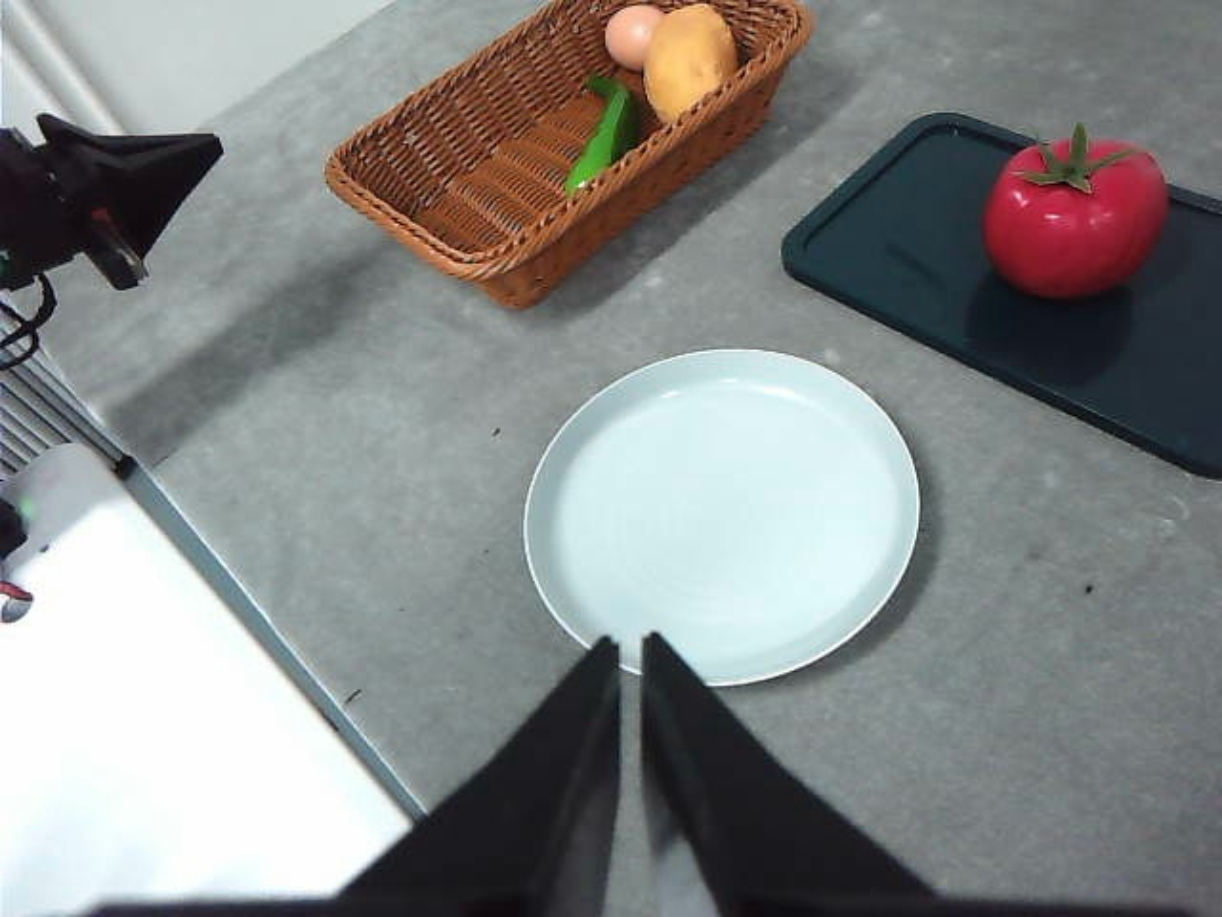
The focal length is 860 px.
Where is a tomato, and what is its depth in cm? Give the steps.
Location: (1075, 211)
Opposite edges: (994, 184), (1152, 247)
Size in the image = √((1152 - 994)² + (247 - 184)²) = 170 px
Actual size ≈ 7.7 cm
Distance = focal length × actual size / size in the image = 860 × 7.7 / 170 = 39.0 cm
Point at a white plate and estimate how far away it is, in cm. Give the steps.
Location: (722, 505)
Opposite edges: (531, 483), (912, 547)
Size in the image = √((912 - 531)² + (547 - 483)²) = 386 px
Actual size ≈ 18.3 cm
Distance = focal length × actual size / size in the image = 860 × 18.3 / 386 = 40.8 cm
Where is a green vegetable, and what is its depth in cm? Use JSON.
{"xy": [617, 128], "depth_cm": 55.0}
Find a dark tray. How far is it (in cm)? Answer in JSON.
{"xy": [1127, 358], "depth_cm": 41.6}
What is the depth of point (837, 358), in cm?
45.9
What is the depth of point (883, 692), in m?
0.354
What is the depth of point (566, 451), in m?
0.445
